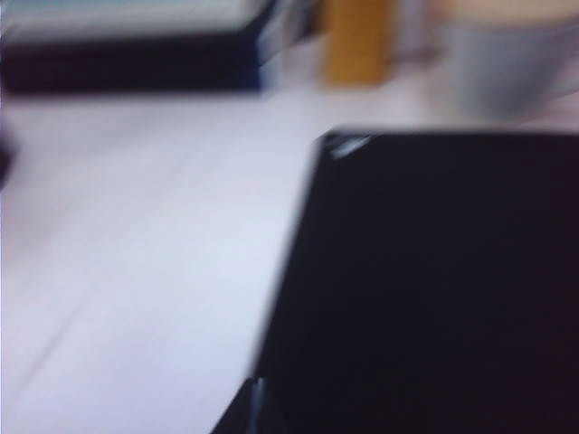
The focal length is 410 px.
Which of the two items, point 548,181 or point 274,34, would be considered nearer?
point 548,181

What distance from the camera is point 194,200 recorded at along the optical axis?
11.16 inches

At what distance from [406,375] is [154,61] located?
334 mm

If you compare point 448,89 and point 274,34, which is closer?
point 448,89

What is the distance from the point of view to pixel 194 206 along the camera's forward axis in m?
0.28

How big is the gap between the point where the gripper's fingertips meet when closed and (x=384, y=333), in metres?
0.11

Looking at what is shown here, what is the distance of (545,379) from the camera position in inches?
6.69

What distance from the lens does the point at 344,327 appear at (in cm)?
19.8

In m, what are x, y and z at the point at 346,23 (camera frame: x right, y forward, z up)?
(0.039, 0.318, 0.148)

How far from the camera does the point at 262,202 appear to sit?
0.27 m

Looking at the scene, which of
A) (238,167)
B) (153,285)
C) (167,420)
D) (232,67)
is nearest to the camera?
(167,420)

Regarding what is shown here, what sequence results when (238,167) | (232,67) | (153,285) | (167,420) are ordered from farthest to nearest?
1. (232,67)
2. (238,167)
3. (153,285)
4. (167,420)

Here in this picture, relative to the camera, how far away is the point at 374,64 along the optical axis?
0.34 metres

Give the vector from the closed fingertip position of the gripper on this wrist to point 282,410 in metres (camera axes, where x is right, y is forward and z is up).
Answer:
(0.004, 0.079, -0.046)

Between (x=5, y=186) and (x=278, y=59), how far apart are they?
250mm

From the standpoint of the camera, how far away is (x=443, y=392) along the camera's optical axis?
17.2 centimetres

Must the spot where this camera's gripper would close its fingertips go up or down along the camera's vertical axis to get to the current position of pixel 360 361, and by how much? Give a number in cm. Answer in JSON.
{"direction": "down", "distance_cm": 2.8}

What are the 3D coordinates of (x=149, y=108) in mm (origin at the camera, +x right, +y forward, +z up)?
(-134, 381, 99)

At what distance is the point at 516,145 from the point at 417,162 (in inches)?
2.59

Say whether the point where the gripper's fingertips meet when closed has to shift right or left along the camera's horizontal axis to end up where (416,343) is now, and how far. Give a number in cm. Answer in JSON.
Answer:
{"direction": "right", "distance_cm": 6.4}

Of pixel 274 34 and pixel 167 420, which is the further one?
pixel 274 34

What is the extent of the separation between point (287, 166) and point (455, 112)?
0.439ft

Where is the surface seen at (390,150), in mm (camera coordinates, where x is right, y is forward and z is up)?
(67, 288, 46)

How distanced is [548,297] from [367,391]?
0.10 metres

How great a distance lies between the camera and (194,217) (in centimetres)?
27.2

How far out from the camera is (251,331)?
0.680 feet

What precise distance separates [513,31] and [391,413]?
221mm
